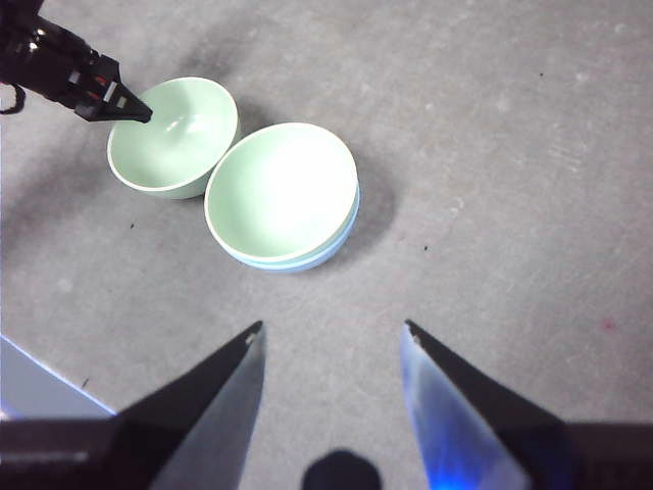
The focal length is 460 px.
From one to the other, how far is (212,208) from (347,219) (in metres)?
0.122

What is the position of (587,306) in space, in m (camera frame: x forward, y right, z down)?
(0.382, 0.208, 0.052)

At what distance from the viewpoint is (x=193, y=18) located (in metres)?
0.610

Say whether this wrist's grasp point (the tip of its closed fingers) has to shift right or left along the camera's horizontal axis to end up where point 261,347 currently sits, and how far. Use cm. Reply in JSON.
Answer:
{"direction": "left", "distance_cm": 1.9}

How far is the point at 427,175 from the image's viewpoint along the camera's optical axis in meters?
0.457

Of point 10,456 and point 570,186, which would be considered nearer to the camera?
point 10,456

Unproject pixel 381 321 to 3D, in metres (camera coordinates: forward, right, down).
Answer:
(0.402, 0.041, 0.068)

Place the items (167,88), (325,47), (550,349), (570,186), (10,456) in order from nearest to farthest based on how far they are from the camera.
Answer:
1. (10,456)
2. (550,349)
3. (570,186)
4. (167,88)
5. (325,47)

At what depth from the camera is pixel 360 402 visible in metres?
0.376

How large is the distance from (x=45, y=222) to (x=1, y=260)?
58mm

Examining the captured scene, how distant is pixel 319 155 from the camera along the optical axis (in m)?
0.443

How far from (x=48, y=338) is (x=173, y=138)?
0.237m

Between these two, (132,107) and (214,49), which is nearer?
(132,107)

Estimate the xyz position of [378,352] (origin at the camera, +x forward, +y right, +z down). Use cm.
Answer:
(39.1, 3.7, 9.3)

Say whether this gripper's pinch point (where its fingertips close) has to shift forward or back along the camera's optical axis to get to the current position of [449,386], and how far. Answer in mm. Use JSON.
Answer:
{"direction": "back", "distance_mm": 41}

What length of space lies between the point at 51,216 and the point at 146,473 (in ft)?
1.719

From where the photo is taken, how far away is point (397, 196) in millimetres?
452

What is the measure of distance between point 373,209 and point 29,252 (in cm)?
36.3

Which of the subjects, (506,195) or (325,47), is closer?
(506,195)

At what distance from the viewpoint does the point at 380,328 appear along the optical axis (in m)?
0.399

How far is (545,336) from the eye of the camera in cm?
37.6

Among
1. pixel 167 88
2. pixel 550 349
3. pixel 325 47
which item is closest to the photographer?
pixel 550 349

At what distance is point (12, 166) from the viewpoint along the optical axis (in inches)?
21.28

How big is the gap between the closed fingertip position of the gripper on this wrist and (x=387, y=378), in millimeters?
265

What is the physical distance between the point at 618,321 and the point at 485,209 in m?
0.142

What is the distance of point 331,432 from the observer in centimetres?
37.0

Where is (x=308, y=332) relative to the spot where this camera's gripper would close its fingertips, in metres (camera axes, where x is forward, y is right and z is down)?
(0.274, -0.023, 0.053)
